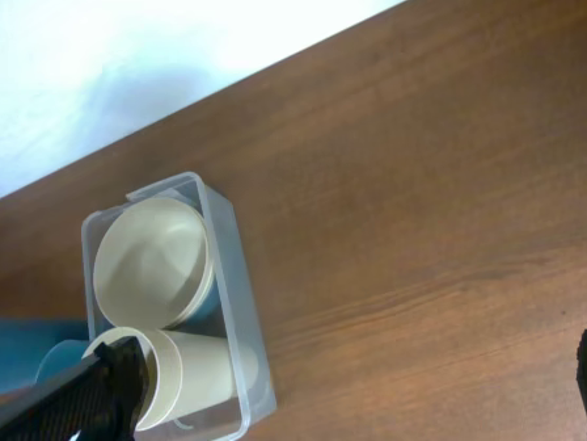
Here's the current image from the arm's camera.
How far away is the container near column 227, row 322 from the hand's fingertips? 0.410 m.
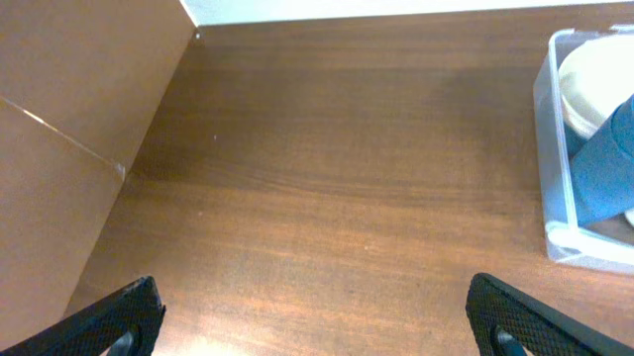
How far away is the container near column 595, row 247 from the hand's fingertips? 0.363 m.
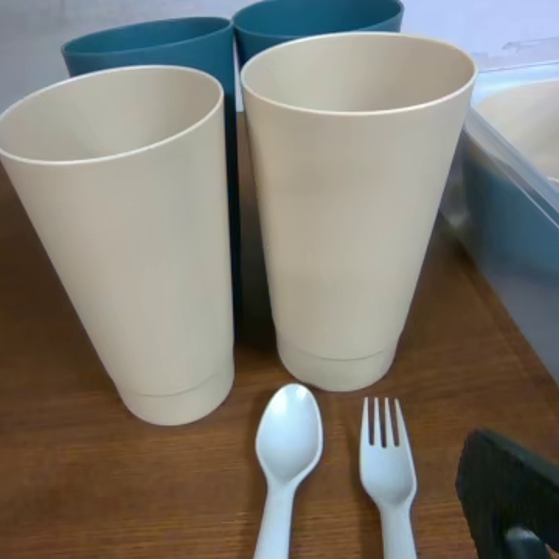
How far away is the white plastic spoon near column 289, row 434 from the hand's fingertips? 0.171 m.
